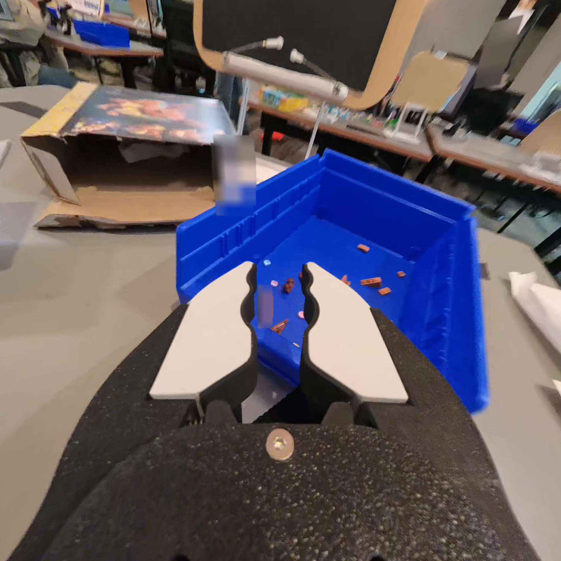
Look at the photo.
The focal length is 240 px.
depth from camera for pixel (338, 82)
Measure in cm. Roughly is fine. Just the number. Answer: 37
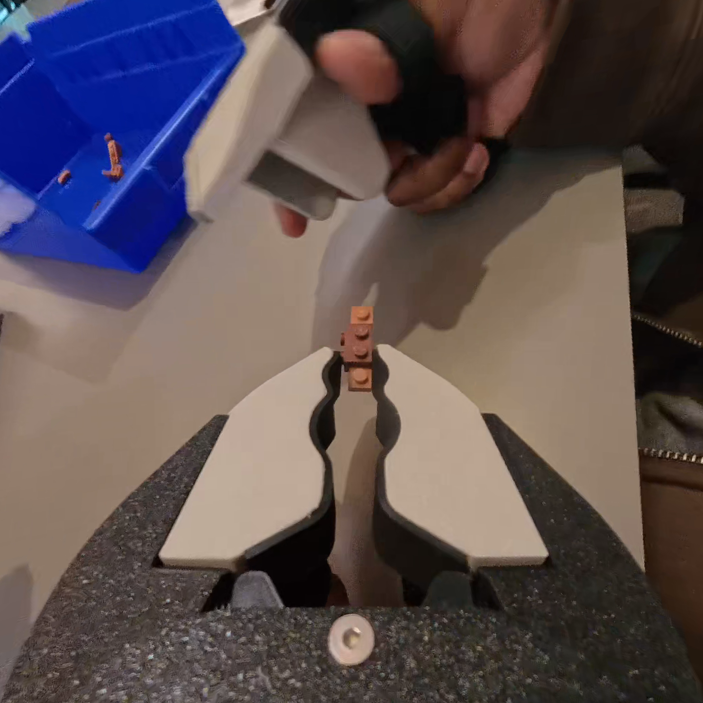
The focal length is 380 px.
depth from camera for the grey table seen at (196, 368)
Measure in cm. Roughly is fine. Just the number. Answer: 23
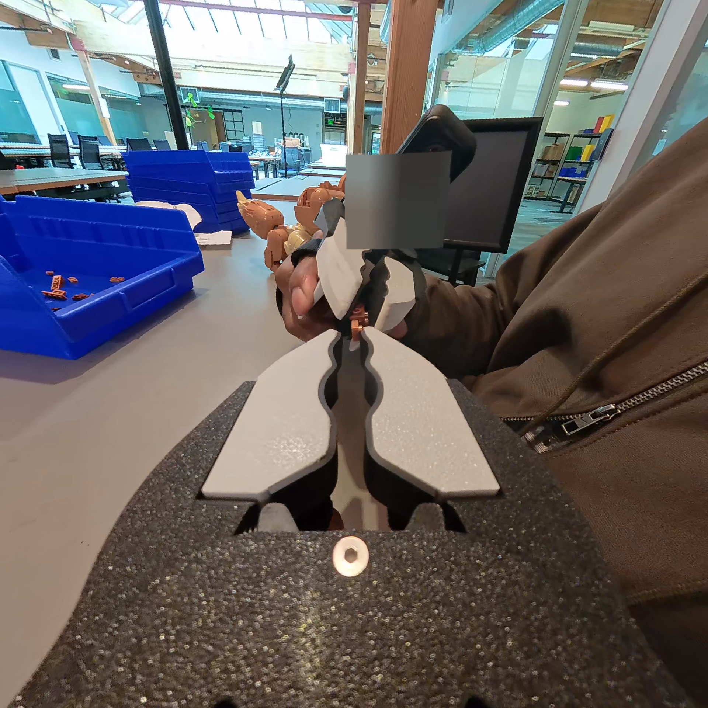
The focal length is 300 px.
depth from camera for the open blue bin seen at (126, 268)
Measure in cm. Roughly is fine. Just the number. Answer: 43
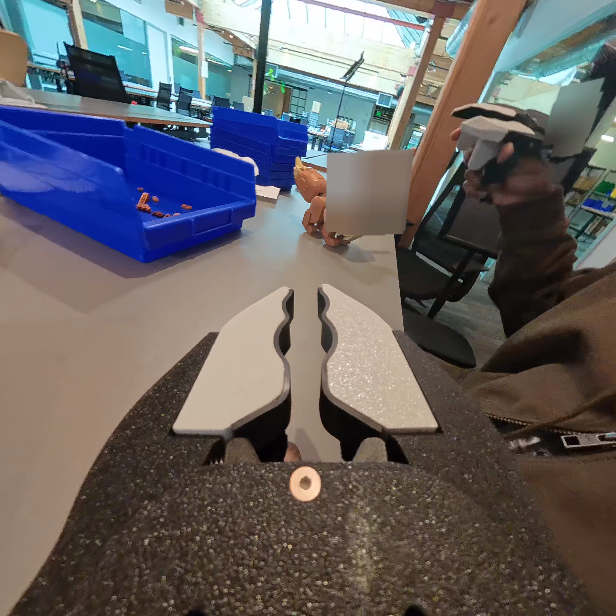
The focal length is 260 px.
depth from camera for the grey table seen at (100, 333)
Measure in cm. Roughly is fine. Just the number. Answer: 21
